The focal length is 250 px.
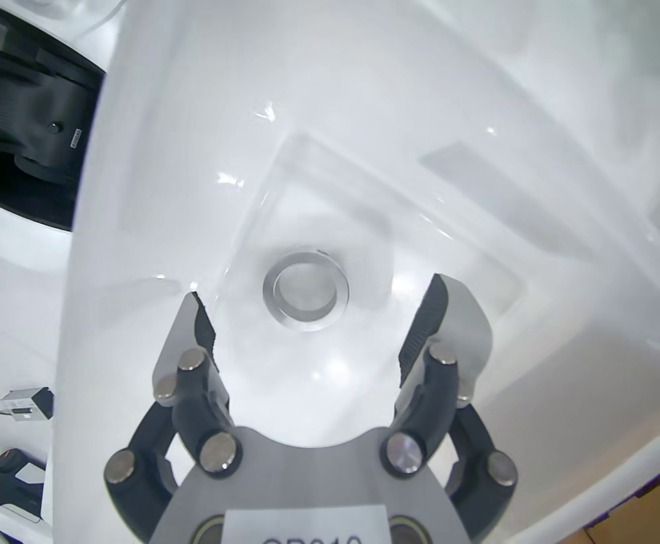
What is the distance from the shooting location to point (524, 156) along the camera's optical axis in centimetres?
13.5

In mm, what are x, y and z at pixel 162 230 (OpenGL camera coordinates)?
(-99, 25, -153)

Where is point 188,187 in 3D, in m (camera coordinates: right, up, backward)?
(-0.078, 0.049, -0.144)

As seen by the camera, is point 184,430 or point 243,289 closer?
point 184,430

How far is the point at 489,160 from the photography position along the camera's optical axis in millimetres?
137

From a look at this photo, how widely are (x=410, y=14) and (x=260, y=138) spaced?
0.100m

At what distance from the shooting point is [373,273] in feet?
0.531

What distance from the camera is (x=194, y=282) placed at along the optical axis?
0.542 ft

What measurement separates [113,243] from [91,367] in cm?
11.3

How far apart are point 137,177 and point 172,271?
6.0 cm

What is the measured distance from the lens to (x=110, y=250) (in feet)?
0.518

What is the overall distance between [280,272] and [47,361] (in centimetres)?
22.4

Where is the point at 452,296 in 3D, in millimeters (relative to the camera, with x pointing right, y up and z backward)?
(48, -10, -90)

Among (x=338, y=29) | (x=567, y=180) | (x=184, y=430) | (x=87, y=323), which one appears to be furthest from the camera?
(x=87, y=323)

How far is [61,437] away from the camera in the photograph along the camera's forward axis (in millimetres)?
225

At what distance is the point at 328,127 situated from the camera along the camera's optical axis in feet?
0.438

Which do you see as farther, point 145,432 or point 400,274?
point 400,274

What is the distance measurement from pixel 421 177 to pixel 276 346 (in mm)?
148

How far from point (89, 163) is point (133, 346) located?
0.129 m

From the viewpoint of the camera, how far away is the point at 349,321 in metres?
0.173

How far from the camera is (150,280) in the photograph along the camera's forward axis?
16.5cm

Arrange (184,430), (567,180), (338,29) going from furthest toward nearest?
(567,180) → (338,29) → (184,430)
